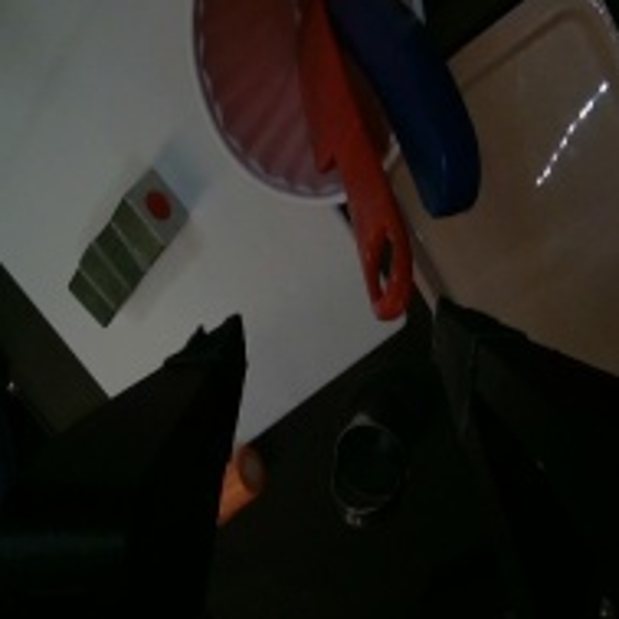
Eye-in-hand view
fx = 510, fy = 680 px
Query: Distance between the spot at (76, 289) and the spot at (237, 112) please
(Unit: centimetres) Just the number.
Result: 21.2
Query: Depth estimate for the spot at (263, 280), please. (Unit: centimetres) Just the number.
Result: 38.9
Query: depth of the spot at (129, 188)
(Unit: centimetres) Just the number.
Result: 38.9
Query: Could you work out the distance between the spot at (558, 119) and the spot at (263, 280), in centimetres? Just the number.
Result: 21.5
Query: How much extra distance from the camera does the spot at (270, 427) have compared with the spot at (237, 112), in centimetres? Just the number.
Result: 21.4
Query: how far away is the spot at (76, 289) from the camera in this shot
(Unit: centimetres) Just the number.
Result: 38.9
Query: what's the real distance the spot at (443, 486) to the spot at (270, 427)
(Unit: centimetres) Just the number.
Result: 15.2
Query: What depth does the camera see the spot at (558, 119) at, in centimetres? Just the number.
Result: 28.5
